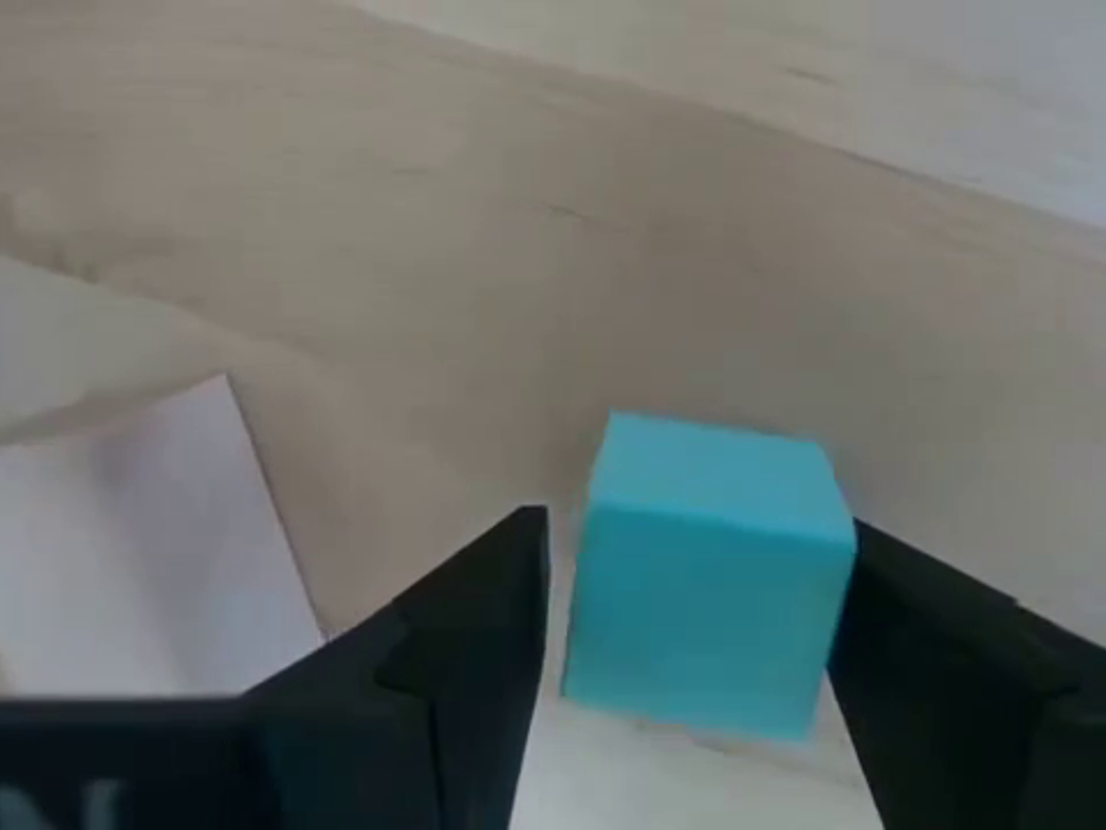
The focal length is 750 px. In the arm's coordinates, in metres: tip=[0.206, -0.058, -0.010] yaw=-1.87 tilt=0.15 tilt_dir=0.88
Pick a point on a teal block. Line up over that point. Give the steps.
Teal block: pixel (701, 570)
Where the gripper would land: (684, 537)
Offset right in the picture ≈ 0.003 m
Offset up in the picture ≈ 0.007 m (measured in the arm's xy plane; from this camera angle, the point appears below the landing spot)
Picture right, in the arm's axes = (cos(yaw), sin(yaw)) = (cos(-1.87), sin(-1.87)) = (-0.295, -0.956)
Picture up, in the arm's axes = (-sin(yaw), cos(yaw)) = (0.956, -0.295)
Move = offset right × picture right + offset up × picture up = 0.003 × (-0.295, -0.956) + 0.007 × (0.956, -0.295) = (0.006, -0.005) m
New position = tip + move = (0.206, -0.058) + (0.006, -0.005) = (0.212, -0.063) m
Length of the move = √(0.006² + (-0.005)²) = 0.008 m
Lined up already (within 0.02 m)? 0.008 < 0.02, so yes
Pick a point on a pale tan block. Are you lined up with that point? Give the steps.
Pale tan block: pixel (104, 542)
Where the gripper would land: (684, 537)
Offset right in the picture ≈ -0.077 m
Offset up in the picture ≈ 0.002 m
Picture right, in the arm's axes = (cos(yaw), sin(yaw)) = (cos(-1.87), sin(-1.87)) = (-0.295, -0.956)
Picture up, in the arm's axes = (-sin(yaw), cos(yaw)) = (0.956, -0.295)
Move = offset right × picture right + offset up × picture up = -0.077 × (-0.295, -0.956) + 0.002 × (0.956, -0.295) = (0.025, 0.073) m
New position = tip + move = (0.206, -0.058) + (0.025, 0.073) = (0.231, 0.015) m
Length of the move = √(0.025² + 0.073²) = 0.077 m
Lined up (within 0.02 m)? 0.077 ≥ 0.02, so no
